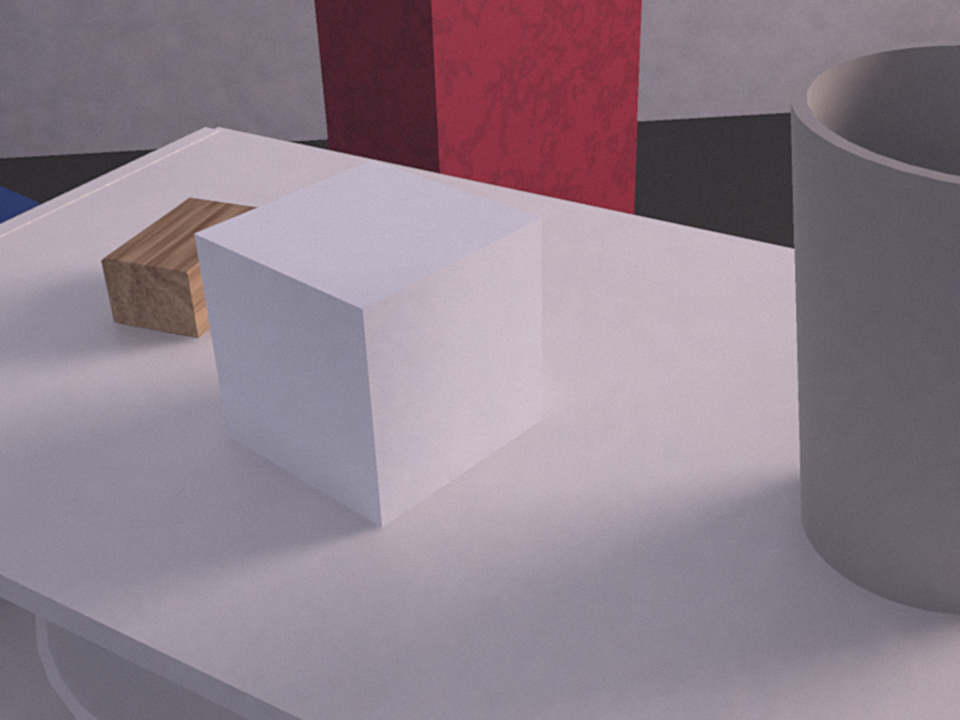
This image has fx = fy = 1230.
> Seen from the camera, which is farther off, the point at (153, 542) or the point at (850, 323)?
The point at (153, 542)
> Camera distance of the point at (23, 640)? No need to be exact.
Around 44 centimeters
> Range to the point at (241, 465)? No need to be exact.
Around 29 centimeters
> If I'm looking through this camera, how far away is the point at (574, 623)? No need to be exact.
Around 25 centimeters
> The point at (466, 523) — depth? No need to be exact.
Around 27 centimeters
